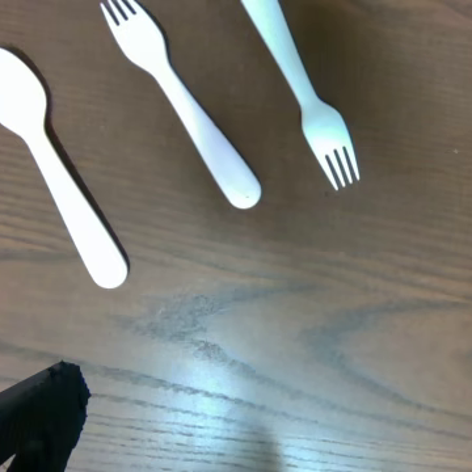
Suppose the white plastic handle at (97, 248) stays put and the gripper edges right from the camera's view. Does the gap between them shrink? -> no
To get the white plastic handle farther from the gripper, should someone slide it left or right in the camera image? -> left
